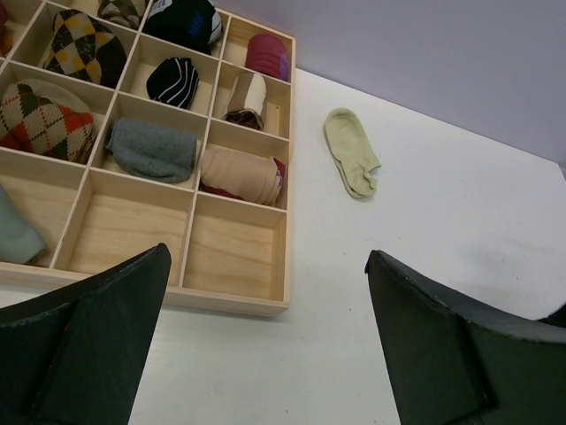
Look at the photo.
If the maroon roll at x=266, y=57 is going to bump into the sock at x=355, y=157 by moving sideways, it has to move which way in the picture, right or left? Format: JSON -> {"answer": "right"}
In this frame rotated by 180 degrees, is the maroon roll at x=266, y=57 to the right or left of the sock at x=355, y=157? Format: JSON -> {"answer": "right"}
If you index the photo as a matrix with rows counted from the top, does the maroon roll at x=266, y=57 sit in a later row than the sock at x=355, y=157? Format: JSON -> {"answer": "no"}
